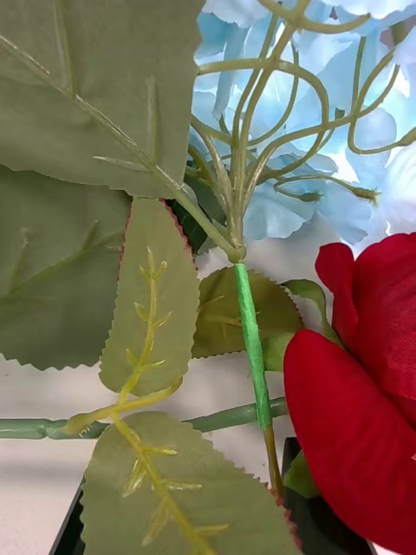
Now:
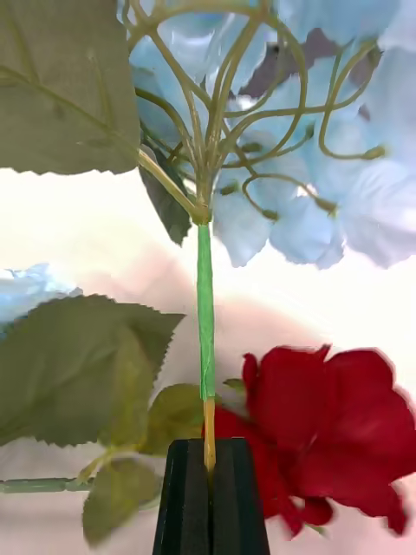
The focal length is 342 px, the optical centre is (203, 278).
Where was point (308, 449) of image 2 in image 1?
out of view
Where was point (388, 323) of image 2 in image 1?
out of view
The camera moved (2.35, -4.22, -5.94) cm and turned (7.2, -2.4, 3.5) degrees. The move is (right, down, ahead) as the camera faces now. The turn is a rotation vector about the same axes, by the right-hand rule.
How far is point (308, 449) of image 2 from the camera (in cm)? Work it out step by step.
In image 1: out of view, so can't triangulate
Depth by eye ≈ 13.1 cm
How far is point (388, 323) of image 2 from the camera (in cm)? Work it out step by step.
In image 1: out of view, so can't triangulate
Depth by eye ≈ 22.0 cm
